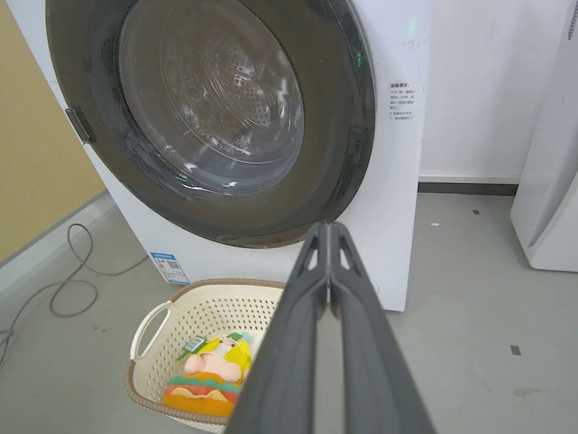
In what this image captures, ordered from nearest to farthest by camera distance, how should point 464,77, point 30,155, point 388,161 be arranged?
point 388,161 < point 464,77 < point 30,155

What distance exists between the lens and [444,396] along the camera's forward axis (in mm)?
495

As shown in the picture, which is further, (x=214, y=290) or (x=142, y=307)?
(x=142, y=307)

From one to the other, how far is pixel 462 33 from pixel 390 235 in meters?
0.575

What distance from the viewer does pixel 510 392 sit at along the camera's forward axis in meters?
0.475

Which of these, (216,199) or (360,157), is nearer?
(360,157)

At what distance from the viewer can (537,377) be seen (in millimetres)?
480

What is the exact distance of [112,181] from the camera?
0.627 m

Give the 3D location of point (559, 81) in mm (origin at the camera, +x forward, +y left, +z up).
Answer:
(511, -534, 270)

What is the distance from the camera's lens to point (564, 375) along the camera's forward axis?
470 millimetres

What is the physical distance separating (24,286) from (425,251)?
121.2 centimetres

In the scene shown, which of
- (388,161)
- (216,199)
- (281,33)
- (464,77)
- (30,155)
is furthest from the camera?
(30,155)

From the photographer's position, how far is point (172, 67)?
0.470 meters

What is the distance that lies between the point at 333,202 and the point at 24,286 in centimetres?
106.7

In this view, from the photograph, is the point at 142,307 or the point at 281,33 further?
the point at 142,307

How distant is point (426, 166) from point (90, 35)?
2.843 feet

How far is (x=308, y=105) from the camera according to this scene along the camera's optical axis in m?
0.376

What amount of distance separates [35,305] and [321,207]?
0.927 meters

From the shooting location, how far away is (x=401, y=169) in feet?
1.354

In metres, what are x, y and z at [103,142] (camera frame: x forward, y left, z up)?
(0.529, 0.312, 0.126)

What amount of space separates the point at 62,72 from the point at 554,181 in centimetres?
89.8

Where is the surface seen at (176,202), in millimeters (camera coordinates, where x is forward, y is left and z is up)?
(560, 201, 27)

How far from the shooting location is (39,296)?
3.032 feet
